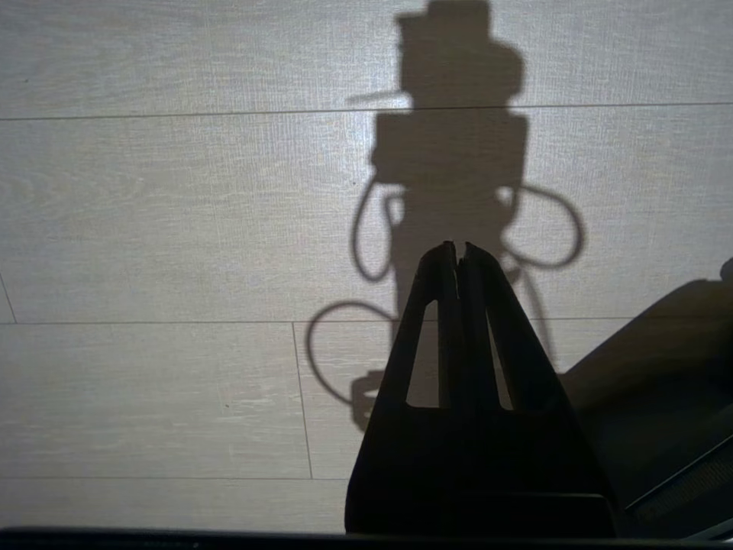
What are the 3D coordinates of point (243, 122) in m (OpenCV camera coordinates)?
(-0.104, -0.130, 0.437)

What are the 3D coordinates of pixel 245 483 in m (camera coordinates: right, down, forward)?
(-0.137, 0.239, 0.577)

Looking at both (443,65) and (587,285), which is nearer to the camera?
(443,65)

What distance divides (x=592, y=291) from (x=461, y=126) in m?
0.197

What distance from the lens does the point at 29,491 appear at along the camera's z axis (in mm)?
621

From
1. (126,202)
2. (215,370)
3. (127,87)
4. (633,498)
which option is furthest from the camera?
(215,370)

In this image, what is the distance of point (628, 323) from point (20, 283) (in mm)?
596

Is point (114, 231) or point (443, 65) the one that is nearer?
point (443, 65)

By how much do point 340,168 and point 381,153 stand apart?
3.8 cm

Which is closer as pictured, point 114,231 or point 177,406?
point 114,231

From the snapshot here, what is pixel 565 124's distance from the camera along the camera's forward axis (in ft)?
1.329

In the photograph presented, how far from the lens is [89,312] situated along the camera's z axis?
519 mm

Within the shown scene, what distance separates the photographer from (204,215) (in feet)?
1.540

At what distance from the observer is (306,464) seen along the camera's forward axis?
0.557 metres

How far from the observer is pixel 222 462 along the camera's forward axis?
1.869ft

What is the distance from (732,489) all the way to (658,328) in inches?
8.63

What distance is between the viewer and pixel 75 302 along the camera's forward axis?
518mm

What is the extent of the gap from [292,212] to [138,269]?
16.4 centimetres

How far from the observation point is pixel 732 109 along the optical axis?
38.5cm

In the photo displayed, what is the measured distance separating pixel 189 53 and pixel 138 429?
39.4 cm

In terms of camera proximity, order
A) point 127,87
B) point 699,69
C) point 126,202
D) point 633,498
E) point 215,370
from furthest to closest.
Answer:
point 215,370
point 126,202
point 127,87
point 699,69
point 633,498

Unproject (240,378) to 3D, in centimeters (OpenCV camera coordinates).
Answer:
(-12.9, 10.7, 52.5)

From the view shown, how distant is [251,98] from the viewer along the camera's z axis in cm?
43.0
